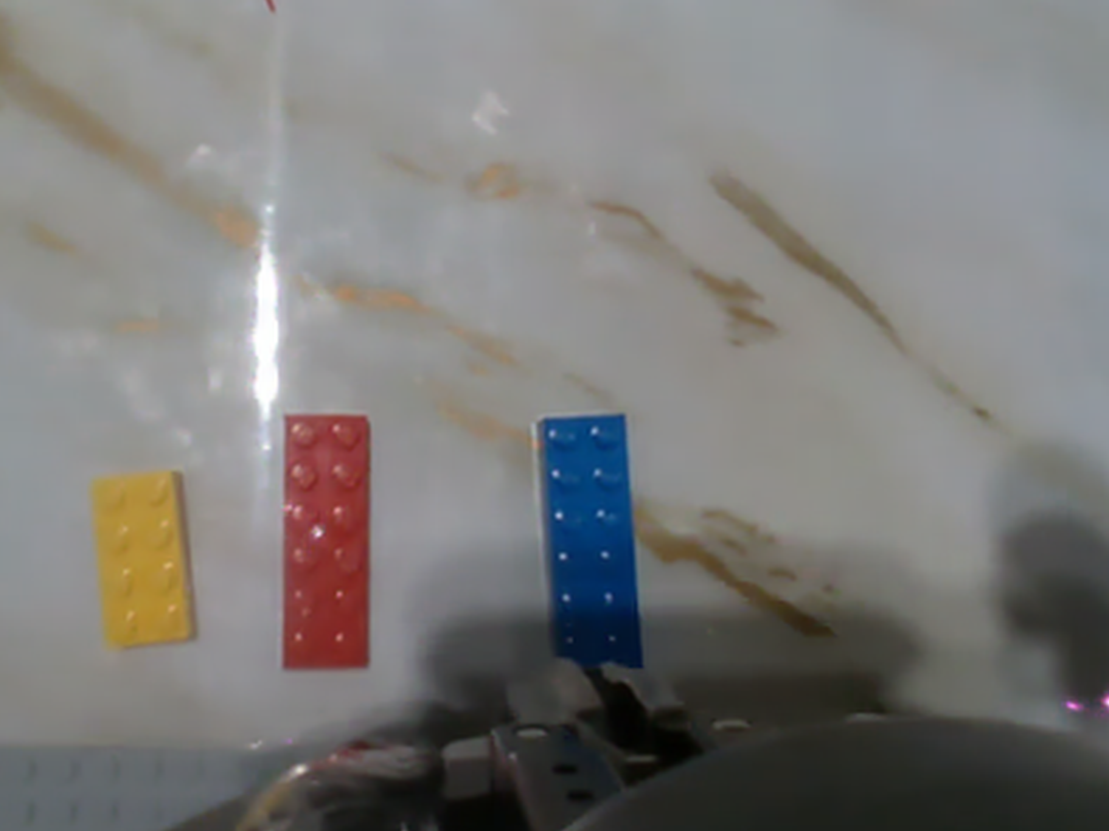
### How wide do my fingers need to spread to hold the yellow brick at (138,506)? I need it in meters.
0.017

